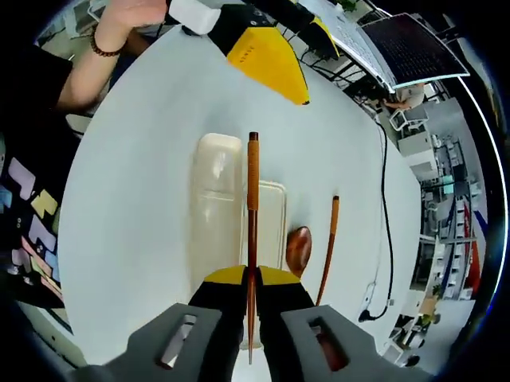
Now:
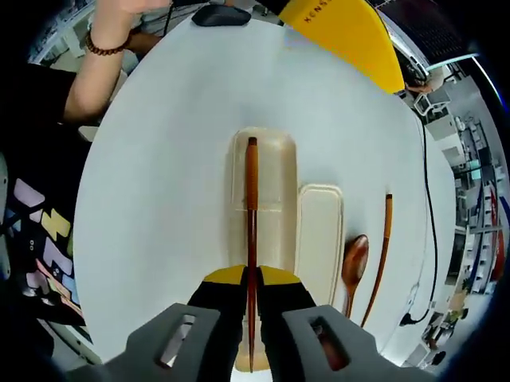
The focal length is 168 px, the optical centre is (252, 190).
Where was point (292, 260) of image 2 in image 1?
[240, 242]
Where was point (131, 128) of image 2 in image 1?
[119, 126]
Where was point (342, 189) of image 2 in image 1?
[286, 187]
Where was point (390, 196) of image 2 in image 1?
[336, 197]
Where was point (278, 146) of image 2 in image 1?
[233, 151]
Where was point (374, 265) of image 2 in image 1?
[320, 258]
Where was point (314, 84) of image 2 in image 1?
[274, 98]
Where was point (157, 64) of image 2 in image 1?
[144, 70]
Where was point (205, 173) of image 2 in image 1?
[174, 167]
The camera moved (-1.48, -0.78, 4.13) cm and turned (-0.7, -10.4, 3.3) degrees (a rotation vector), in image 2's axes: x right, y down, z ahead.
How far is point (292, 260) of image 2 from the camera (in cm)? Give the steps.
In image 1: (240, 242)
Lens distortion: too large to triangulate
Depth ≈ 14.3 cm
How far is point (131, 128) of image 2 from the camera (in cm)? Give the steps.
In image 1: (119, 126)
Lens distortion: too large to triangulate
Depth ≈ 13.1 cm
